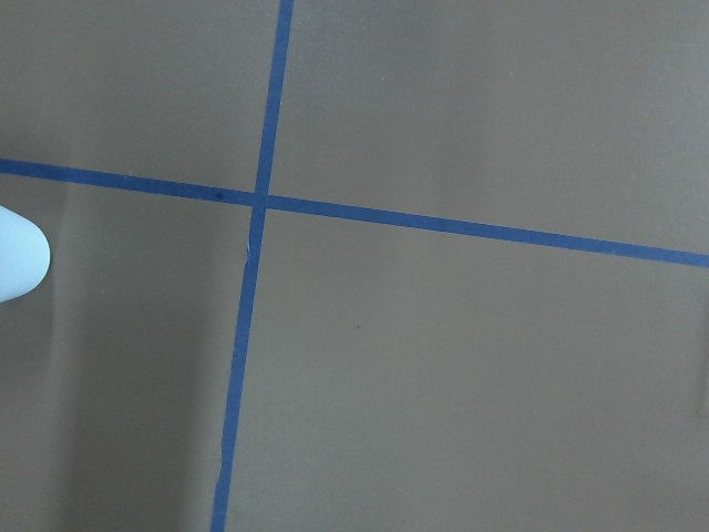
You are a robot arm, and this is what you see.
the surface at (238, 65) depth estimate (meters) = 0.375
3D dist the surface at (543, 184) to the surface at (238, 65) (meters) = 0.249
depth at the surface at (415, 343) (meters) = 0.388
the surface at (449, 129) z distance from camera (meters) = 0.393
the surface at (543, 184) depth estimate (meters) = 0.401
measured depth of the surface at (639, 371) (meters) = 0.408
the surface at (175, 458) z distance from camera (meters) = 0.367
